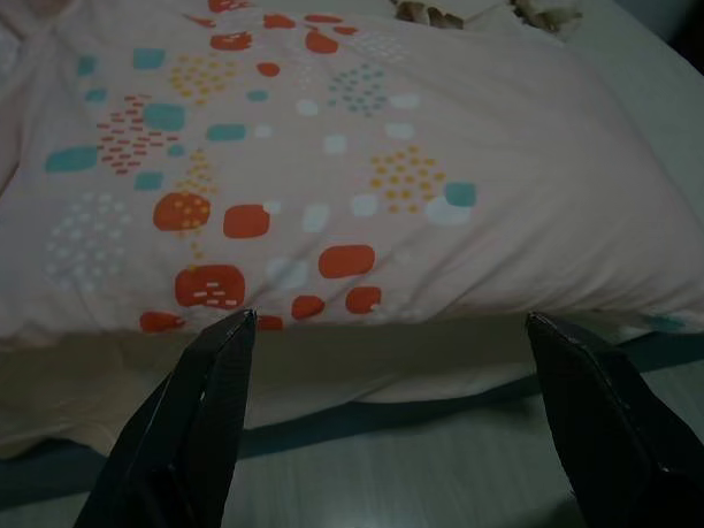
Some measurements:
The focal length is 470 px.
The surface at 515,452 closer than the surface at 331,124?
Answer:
nope
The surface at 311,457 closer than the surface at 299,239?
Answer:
nope
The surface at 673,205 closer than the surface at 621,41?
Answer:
yep
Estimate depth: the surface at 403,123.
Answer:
about 392 millimeters
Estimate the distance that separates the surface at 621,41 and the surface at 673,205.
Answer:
about 533 millimeters
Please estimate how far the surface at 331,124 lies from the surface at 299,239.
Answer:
about 107 millimeters
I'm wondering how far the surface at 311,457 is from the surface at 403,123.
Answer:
about 583 millimeters
